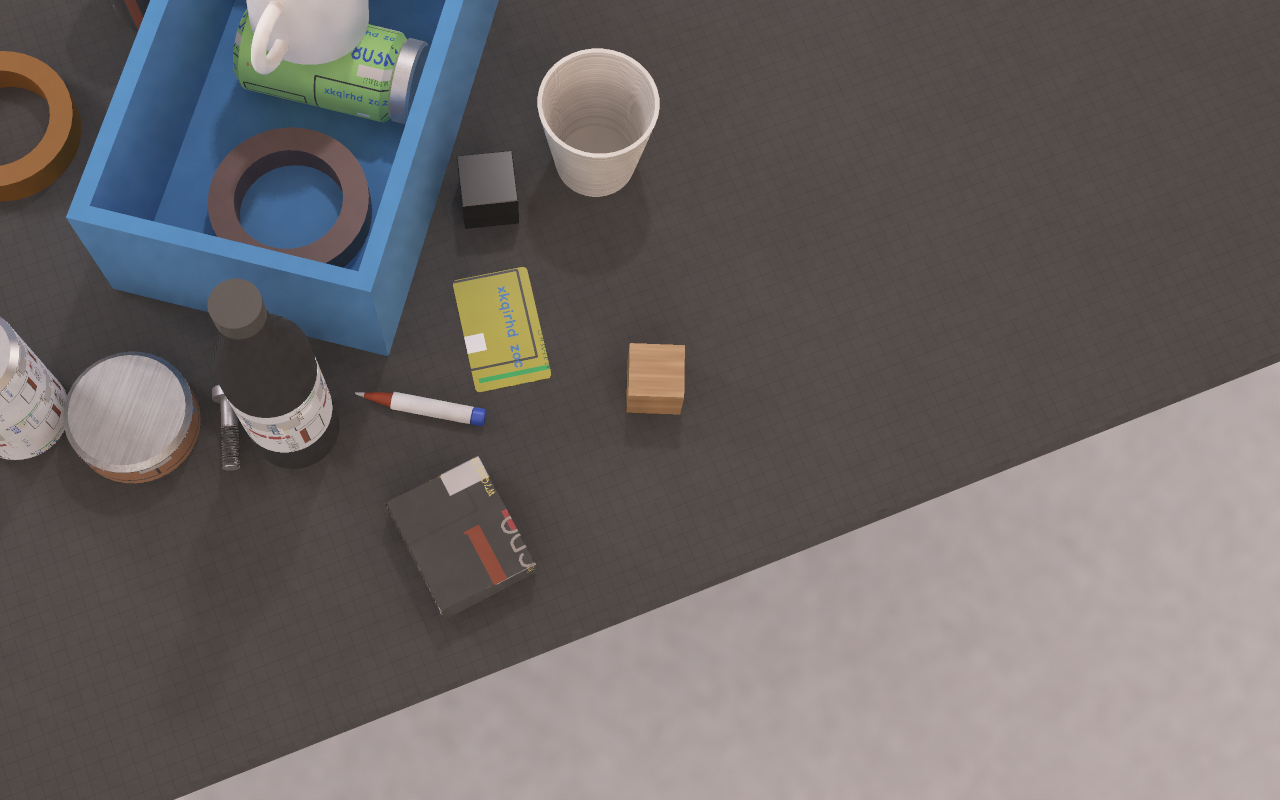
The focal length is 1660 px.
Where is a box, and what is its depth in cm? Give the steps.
Position in the image: (461, 537)
Opposite edges: (432, 479), (491, 594)
Size in the image = √((491 − 432)² + (594 − 479)²) = 129 px
Real size ≈ 8.7 cm
Depth = focal length × real size ÷ size in the image = 1660 × 8.7 ÷ 129 = 112.0 cm
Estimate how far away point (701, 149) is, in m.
1.224
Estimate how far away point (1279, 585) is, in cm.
201.2
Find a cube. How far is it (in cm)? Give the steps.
Position in the image: (655, 378)
Opposite edges: (654, 413), (656, 344)
Size in the image = √((656 − 654)² + (413 − 344)²) = 69 px
Real size ≈ 4.8 cm
Depth = focal length × real size ÷ size in the image = 1660 × 4.8 ÷ 69 = 115.5 cm
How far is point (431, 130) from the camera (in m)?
1.116
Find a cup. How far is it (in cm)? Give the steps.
Position in the image: (597, 118)
Opposite edges: (581, 50), (624, 184)
Size in the image = √((624 − 581)² + (184 − 50)²) = 141 px
Real size ≈ 9.9 cm
Depth = focal length × real size ÷ size in the image = 1660 × 9.9 ÷ 141 = 116.6 cm
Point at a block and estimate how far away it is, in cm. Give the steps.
Position in the image: (488, 189)
Opposite edges: (484, 153), (492, 225)
Size in the image = √((492 − 484)² + (225 − 153)²) = 72 px
Real size ≈ 5.2 cm
Depth = focal length × real size ÷ size in the image = 1660 × 5.2 ÷ 72 = 119.9 cm
